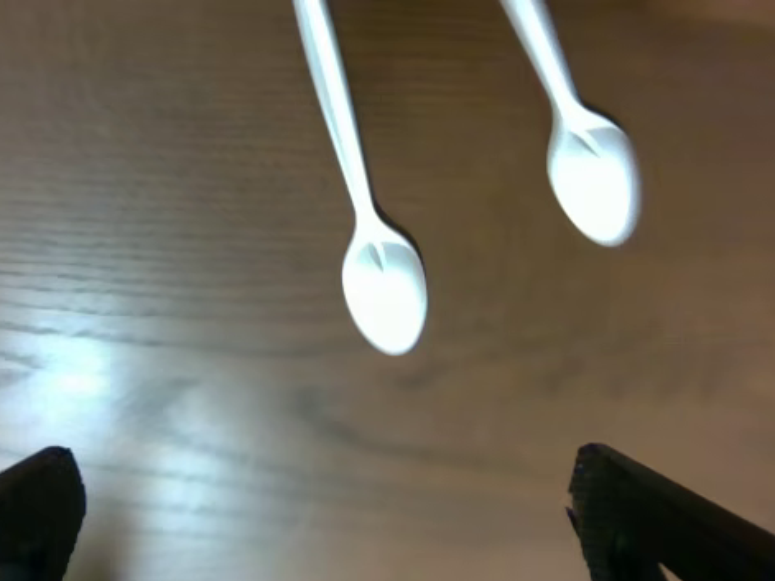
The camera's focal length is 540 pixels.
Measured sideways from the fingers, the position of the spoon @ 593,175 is 124 mm to the right.
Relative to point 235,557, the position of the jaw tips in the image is higher.
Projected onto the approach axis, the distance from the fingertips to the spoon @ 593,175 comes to 169 mm.
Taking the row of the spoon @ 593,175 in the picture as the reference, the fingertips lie below it.
